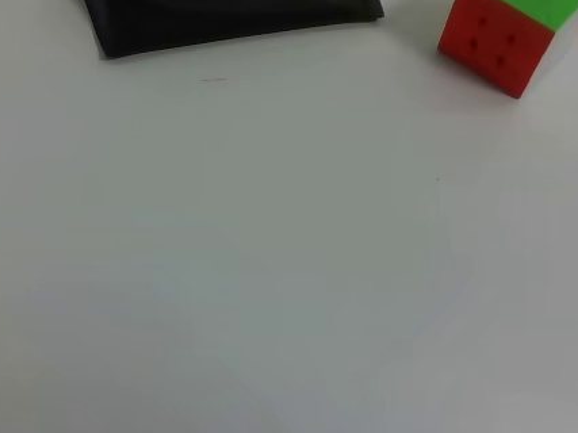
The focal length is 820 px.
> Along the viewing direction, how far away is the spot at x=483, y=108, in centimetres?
I'd estimate 44.9 centimetres.
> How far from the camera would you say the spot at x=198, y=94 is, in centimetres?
43.8 centimetres or so.
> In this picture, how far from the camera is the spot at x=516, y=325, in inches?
The camera is 15.2 inches from the spot at x=516, y=325.
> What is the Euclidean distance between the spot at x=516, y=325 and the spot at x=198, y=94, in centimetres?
They're about 19.7 centimetres apart.
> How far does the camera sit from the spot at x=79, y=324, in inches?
About 14.5 inches from the camera.
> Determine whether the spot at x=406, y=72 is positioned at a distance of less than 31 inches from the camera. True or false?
true
